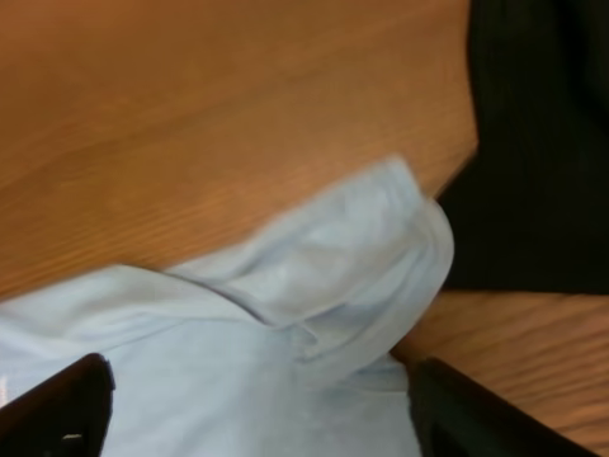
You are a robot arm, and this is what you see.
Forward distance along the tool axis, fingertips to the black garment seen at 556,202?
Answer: 10.7 centimeters
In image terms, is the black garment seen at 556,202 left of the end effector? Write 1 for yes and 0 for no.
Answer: 0
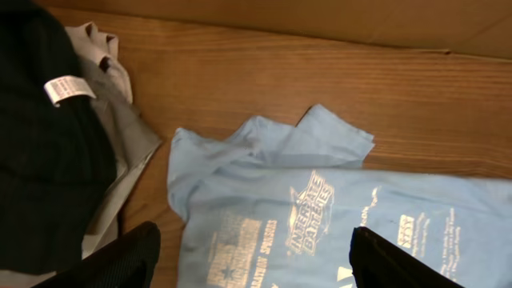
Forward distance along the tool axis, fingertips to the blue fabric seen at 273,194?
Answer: 20.8 centimeters
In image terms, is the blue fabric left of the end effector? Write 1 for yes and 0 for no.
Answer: 0
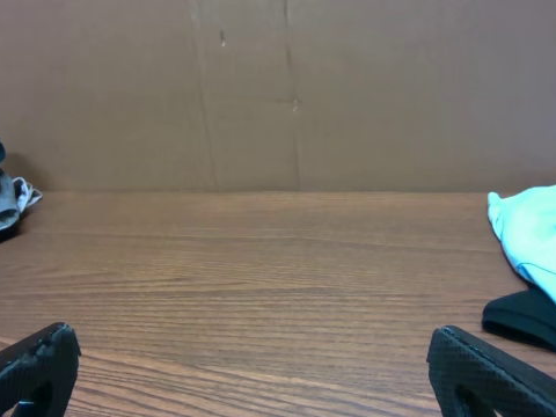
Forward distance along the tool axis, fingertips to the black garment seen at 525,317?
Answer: 18.1 centimeters
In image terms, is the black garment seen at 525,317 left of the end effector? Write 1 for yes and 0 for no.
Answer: 0
